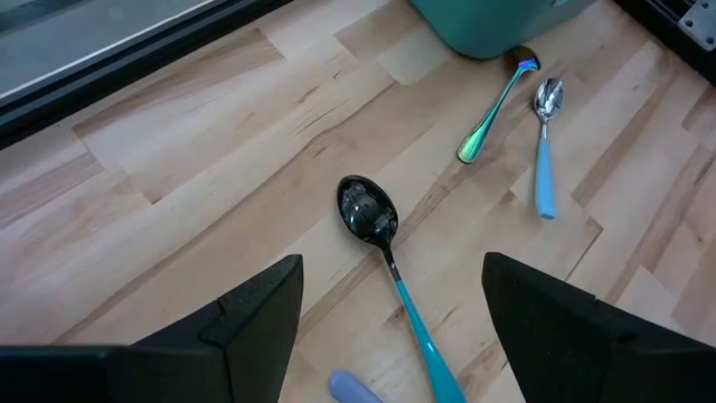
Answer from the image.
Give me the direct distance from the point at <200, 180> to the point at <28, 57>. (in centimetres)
15.9
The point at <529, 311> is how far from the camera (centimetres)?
8.1
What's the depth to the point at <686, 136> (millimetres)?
393
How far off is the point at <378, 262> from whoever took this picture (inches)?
11.0
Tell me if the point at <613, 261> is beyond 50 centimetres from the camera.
no
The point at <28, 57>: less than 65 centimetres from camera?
yes
